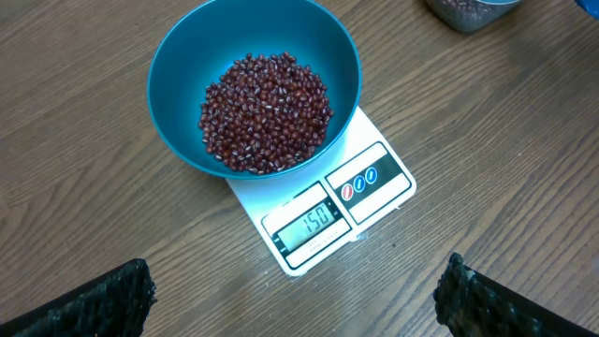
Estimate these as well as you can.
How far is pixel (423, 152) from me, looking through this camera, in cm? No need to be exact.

approx. 32 centimetres

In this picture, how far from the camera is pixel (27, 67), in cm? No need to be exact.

approx. 37 centimetres

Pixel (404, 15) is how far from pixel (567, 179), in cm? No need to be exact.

approx. 26 centimetres

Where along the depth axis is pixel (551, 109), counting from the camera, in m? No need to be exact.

approx. 0.33 metres

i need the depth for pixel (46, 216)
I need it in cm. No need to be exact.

approx. 32 centimetres

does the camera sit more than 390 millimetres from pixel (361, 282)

no

